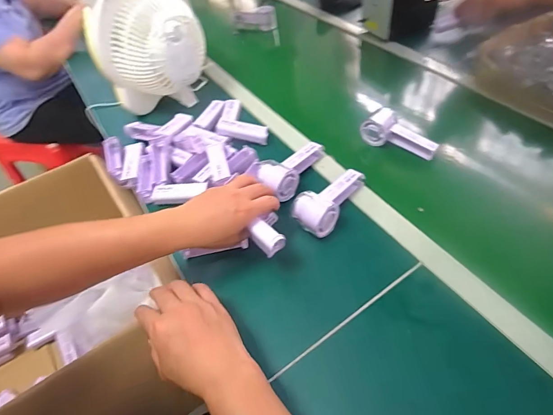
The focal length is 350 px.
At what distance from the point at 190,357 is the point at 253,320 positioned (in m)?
0.13

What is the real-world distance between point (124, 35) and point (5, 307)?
540mm

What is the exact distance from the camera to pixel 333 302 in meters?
0.48

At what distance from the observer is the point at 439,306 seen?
44.8 cm

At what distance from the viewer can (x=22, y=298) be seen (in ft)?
1.38

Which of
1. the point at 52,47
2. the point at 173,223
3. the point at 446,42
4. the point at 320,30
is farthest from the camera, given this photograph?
the point at 320,30

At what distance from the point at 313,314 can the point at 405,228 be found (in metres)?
0.21

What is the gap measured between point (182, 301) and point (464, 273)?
384mm

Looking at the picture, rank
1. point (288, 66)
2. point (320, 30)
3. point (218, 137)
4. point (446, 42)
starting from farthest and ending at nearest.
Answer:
1. point (288, 66)
2. point (320, 30)
3. point (446, 42)
4. point (218, 137)

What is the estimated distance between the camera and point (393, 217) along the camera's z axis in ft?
1.84

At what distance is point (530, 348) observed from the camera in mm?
390

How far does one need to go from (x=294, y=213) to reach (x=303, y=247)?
0.187ft

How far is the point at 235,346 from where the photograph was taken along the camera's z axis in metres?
0.37

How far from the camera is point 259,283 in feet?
1.72

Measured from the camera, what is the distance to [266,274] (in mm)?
532

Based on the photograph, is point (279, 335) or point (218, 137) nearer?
point (279, 335)

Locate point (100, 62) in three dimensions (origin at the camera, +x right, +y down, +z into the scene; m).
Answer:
(-0.358, -0.299, 0.746)

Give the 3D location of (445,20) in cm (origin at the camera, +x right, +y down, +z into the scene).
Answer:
(47.5, -52.4, 92.9)

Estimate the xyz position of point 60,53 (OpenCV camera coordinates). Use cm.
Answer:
(-64.3, -46.2, 109.9)

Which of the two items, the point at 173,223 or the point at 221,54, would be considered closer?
the point at 173,223

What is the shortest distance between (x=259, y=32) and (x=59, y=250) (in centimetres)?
94.5

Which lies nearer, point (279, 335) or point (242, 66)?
point (279, 335)

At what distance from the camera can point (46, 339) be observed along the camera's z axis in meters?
0.85
